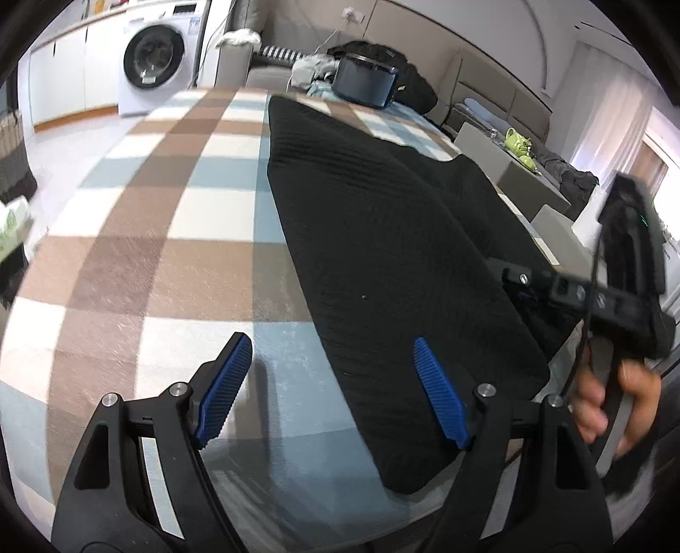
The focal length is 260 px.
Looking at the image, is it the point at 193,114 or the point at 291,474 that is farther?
the point at 193,114

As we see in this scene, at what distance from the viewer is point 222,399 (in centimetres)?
8.0

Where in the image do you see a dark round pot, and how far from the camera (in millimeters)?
(366, 80), 1051 millimeters

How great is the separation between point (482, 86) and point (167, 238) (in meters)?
3.440

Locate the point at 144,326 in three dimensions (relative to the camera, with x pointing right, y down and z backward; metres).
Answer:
(-0.118, 0.037, -0.131)

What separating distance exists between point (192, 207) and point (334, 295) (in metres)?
0.151

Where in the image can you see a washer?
(157, 60)

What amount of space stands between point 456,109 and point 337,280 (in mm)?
3074

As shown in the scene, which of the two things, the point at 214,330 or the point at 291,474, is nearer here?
the point at 291,474

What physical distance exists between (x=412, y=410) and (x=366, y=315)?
0.234 feet

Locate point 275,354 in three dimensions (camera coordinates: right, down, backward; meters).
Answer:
(-0.034, 0.053, -0.150)

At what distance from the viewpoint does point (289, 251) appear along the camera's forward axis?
20.8cm

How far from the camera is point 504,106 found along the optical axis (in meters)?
2.311

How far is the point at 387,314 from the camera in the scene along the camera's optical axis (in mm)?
180

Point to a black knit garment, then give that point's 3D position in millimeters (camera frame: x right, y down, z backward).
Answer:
(382, 238), at (42, -24, -222)

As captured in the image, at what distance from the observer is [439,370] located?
0.304 ft

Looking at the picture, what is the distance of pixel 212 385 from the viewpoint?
0.078 metres

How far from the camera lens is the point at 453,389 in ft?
0.258

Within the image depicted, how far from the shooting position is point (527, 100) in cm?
222.4

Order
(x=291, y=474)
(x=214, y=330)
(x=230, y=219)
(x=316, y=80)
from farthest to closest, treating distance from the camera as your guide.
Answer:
(x=316, y=80) → (x=230, y=219) → (x=214, y=330) → (x=291, y=474)
